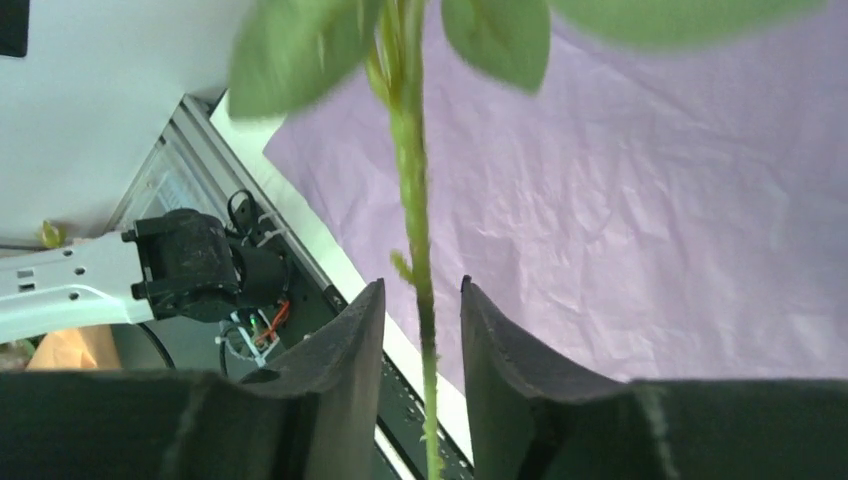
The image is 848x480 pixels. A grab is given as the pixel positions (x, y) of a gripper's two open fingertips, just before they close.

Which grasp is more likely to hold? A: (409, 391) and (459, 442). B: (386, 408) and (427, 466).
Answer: A

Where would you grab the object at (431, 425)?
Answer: [[404, 353], [482, 437]]

